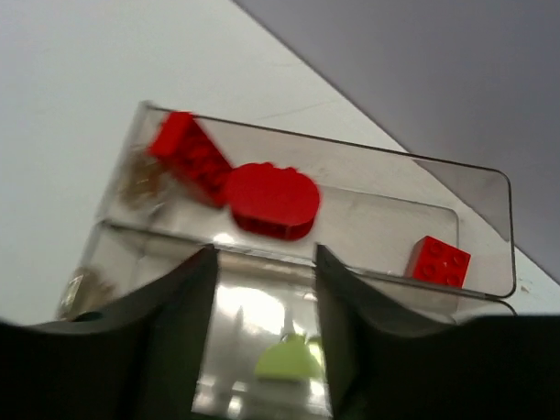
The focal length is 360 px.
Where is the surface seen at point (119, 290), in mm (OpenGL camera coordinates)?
(-100, -50, -223)

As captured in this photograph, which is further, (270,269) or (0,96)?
(0,96)

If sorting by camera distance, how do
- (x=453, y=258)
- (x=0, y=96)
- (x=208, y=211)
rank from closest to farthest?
(x=453, y=258)
(x=208, y=211)
(x=0, y=96)

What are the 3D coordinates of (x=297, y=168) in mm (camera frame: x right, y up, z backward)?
(12, 30, -258)

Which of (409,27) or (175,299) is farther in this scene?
(409,27)

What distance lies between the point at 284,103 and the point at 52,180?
0.190m

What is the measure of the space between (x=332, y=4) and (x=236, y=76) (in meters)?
0.097

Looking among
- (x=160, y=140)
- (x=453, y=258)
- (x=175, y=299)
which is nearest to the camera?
(x=175, y=299)

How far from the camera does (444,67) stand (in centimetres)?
22.2

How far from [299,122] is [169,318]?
9.24 inches

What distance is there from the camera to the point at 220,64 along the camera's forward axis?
31.3cm

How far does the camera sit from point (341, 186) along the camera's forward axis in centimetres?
27.3

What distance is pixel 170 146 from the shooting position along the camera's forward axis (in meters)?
0.206

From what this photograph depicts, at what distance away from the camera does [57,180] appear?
0.878 ft

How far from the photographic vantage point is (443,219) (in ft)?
0.880

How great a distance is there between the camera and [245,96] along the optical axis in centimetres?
30.2

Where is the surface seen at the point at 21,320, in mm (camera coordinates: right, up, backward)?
(-168, -72, -231)

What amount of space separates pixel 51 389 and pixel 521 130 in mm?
247

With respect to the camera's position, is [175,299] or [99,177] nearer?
[175,299]

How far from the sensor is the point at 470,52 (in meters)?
0.203

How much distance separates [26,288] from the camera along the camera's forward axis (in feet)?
0.781

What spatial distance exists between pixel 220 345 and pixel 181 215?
9.5 cm
